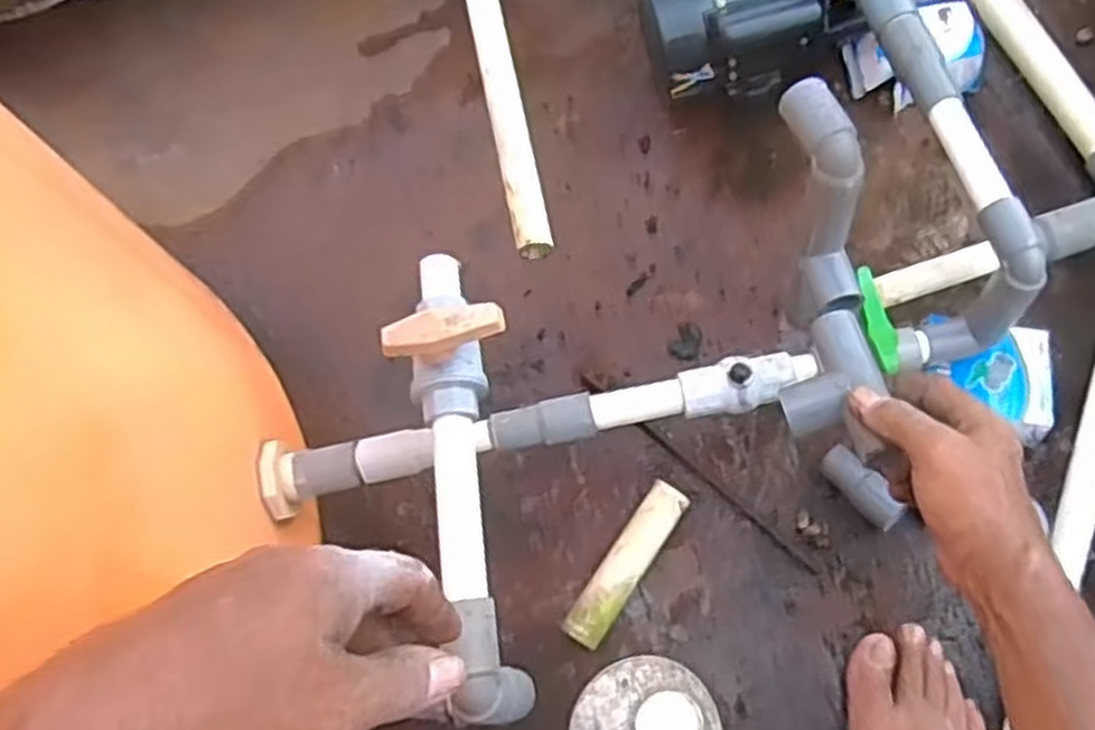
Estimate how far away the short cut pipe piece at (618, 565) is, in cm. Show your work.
Edges: (675, 488), (575, 642)
Real span ≈ 14.6 cm
Apparent span = √((675 − 575)² + (642 − 488)²) = 184 px
Focal length ≈ 900 px
Distance = focal length × real span ÷ apparent span = 900 × 14.6 ÷ 184 = 71.4 cm
